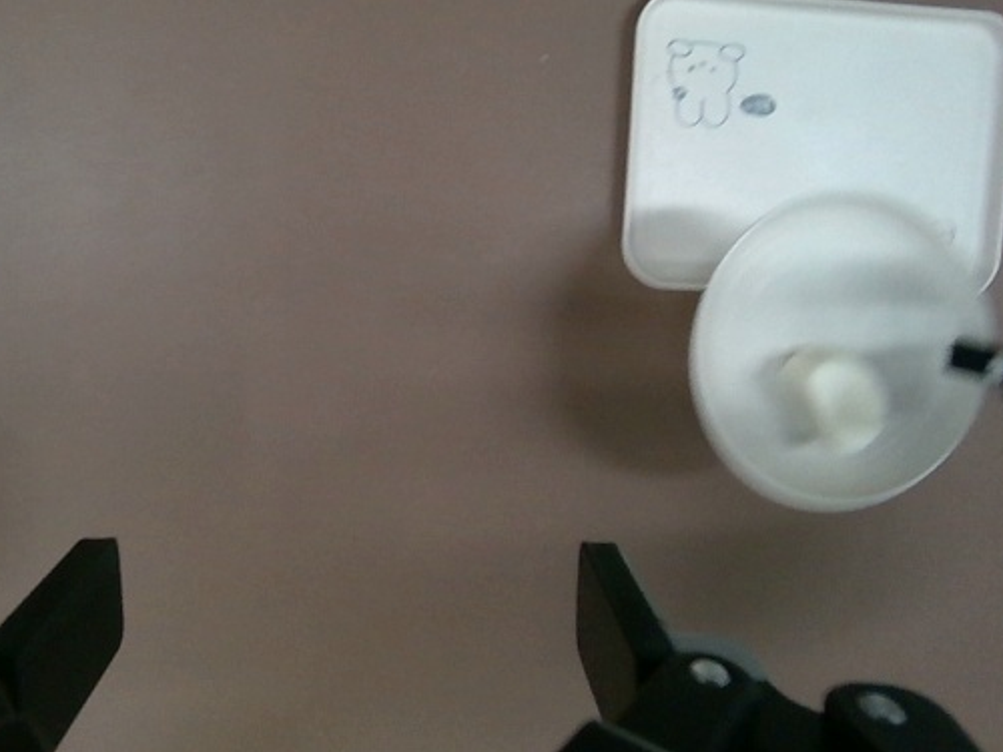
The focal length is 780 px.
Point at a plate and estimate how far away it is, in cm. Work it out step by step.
Position in the image: (871, 287)
Edge pixels: (733, 250), (943, 460)
Apparent span = √((943 - 733)² + (460 - 250)²) = 297 px
Real span ≈ 18.4 cm
Distance from the camera = focal length × real span / apparent span = 780 × 18.4 / 297 = 48.3 cm
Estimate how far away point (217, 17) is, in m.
0.545
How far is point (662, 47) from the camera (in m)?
0.571
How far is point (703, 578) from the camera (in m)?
0.610
